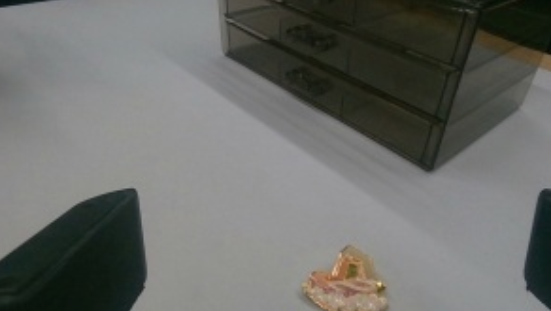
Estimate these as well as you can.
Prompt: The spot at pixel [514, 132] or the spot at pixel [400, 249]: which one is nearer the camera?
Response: spot at pixel [400, 249]

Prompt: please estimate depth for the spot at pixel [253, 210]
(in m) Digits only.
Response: 0.231

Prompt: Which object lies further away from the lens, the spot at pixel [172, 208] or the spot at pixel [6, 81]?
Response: spot at pixel [6, 81]

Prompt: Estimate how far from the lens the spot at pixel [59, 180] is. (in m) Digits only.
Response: 0.250

